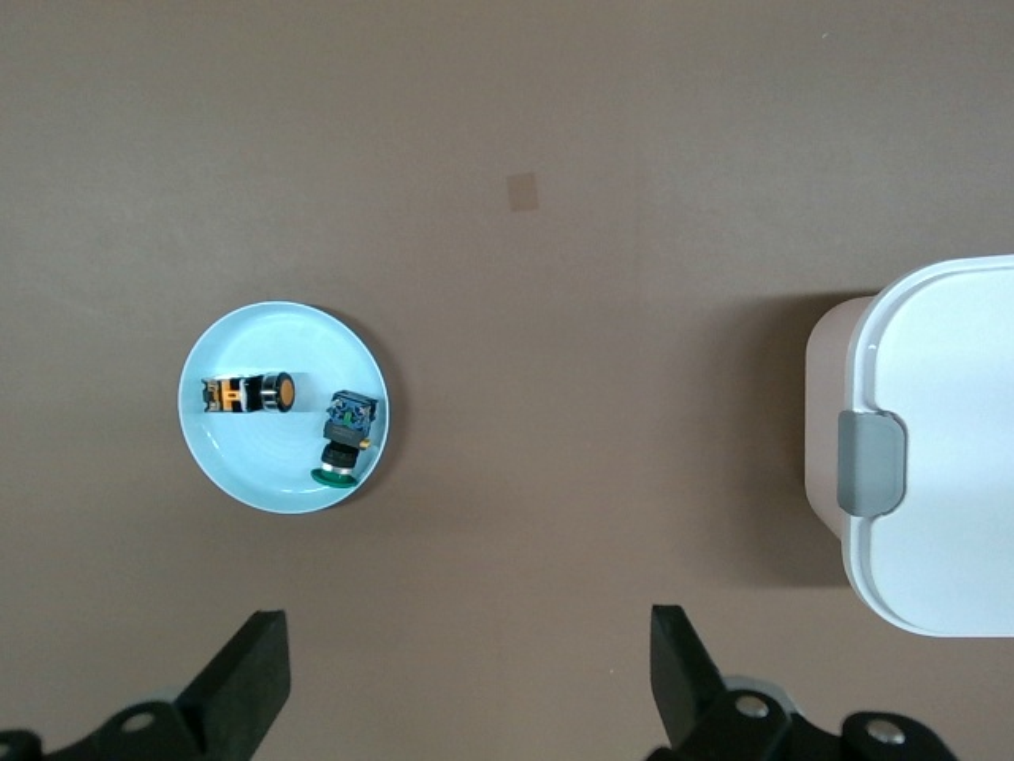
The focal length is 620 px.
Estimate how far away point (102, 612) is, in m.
0.585
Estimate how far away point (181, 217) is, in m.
0.527
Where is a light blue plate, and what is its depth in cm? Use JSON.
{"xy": [259, 455], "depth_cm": 55.2}
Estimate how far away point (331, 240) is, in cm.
52.2
